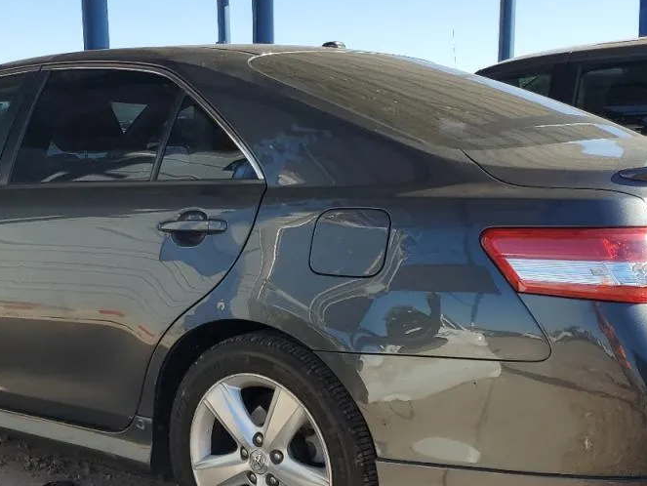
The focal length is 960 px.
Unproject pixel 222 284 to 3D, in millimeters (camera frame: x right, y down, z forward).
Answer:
(-291, 119, 2743)

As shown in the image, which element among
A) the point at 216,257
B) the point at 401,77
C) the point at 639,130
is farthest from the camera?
the point at 639,130

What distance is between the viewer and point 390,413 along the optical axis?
2460 mm

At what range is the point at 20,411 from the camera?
330cm

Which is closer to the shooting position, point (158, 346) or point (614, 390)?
point (614, 390)

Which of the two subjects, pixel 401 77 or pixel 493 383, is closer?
pixel 493 383

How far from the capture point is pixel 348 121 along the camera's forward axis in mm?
2707

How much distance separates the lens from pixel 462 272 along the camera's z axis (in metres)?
2.38

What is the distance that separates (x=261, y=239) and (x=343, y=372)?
45cm

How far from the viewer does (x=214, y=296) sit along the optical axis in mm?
2757

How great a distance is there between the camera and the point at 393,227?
8.14 ft

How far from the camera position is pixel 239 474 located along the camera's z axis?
109 inches

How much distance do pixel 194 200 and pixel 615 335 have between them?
49.7 inches

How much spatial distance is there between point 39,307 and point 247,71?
104 cm

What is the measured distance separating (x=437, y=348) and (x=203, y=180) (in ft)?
3.06

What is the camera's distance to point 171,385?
296 cm

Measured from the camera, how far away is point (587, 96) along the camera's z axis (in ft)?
18.4

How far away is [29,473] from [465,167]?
2.18 metres

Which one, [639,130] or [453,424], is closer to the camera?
[453,424]

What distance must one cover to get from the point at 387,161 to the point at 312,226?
262 millimetres

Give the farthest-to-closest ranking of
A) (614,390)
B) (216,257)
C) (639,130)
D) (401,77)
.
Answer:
(639,130) → (401,77) → (216,257) → (614,390)

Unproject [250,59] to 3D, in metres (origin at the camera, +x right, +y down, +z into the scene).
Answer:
(-0.24, -0.59, 3.13)

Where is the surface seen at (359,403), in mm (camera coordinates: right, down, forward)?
(93, 418, 2502)
